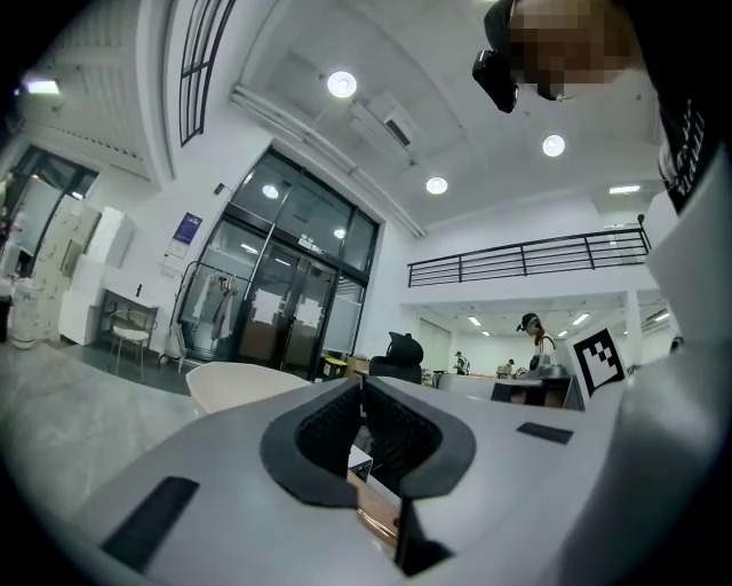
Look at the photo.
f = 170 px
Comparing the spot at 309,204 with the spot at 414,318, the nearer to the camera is the spot at 309,204.
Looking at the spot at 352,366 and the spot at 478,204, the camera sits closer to the spot at 352,366.
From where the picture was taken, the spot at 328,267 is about 3.5 meters away.
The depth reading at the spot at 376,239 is 4.5 meters.
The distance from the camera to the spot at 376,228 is 4.6 meters.
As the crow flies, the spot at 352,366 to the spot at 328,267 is 2.0 meters.
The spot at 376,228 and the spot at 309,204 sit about 1.9 meters from each other.
